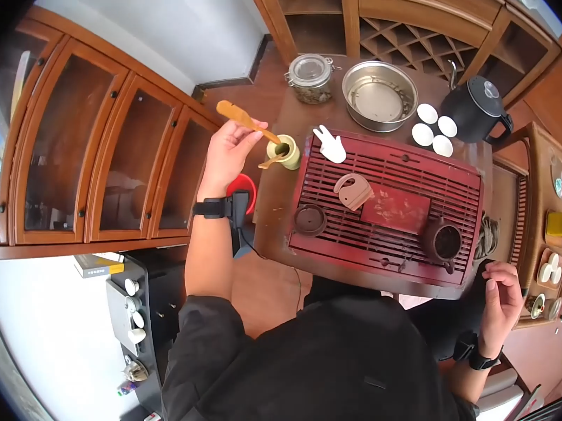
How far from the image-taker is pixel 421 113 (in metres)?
0.382

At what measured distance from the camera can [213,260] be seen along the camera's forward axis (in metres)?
0.359

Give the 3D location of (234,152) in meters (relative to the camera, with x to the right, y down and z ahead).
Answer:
(-0.078, -0.098, 0.348)

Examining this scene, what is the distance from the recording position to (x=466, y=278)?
0.328 meters

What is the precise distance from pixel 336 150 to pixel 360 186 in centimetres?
8.6

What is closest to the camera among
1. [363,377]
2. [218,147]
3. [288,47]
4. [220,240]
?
[363,377]

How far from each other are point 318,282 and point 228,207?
15.05 inches

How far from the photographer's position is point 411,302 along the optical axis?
36.04 inches

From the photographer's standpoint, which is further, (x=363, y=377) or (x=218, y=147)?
(x=218, y=147)

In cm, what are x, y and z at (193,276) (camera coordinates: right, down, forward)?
(-15.8, 11.7, 35.4)

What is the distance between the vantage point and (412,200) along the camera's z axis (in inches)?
14.80

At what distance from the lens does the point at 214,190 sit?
35.3cm

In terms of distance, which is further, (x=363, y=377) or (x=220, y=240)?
(x=220, y=240)

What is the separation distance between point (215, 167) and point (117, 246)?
34.81 inches

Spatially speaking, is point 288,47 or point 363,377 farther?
point 288,47

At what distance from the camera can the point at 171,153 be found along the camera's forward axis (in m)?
0.953

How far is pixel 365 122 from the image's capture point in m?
0.457

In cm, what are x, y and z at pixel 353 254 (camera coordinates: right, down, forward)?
(14.3, 8.6, 40.8)

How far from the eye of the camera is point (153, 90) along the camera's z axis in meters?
0.736

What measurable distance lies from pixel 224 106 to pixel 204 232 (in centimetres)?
21.0

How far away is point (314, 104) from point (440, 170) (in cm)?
34.6

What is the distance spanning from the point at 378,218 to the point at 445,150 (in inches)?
8.98

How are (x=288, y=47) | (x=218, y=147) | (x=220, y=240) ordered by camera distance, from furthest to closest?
(x=288, y=47) > (x=220, y=240) > (x=218, y=147)
